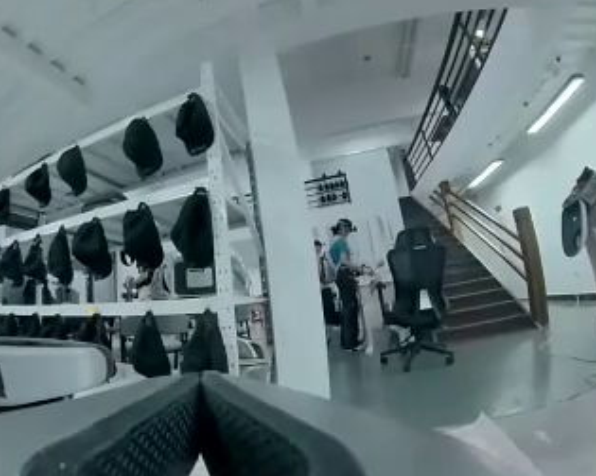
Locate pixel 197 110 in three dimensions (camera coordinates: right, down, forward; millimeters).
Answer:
(-346, -477, 951)

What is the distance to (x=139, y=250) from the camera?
2.920 ft

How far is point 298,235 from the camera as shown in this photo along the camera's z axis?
1.39m

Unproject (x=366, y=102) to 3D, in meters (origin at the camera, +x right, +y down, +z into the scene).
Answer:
(1.772, -3.227, 6.842)

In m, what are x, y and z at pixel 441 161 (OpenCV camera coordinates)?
(2.593, -1.313, 5.097)

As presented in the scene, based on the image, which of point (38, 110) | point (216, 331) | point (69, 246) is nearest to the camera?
point (216, 331)

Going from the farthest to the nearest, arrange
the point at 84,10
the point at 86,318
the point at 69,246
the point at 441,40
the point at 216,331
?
the point at 441,40, the point at 84,10, the point at 69,246, the point at 86,318, the point at 216,331

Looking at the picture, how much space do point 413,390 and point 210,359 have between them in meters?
1.72

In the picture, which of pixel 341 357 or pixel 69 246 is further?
pixel 341 357

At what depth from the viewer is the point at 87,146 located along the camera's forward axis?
1131 millimetres

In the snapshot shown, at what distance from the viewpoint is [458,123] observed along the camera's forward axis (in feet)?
13.36

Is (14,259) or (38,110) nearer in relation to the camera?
(14,259)

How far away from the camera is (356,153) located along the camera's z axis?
793.3cm

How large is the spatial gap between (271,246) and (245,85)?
974mm

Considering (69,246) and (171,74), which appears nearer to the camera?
(69,246)

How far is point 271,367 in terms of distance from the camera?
1292 mm

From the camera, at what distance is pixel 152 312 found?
0.91m

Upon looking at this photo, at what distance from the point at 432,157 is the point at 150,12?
17.476 ft

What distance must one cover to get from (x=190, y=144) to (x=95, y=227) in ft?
1.74

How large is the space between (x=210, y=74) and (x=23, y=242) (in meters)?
1.34

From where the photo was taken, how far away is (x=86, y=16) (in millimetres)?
1238

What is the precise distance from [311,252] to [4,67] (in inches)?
104.14

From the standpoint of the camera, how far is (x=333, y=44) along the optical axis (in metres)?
5.16
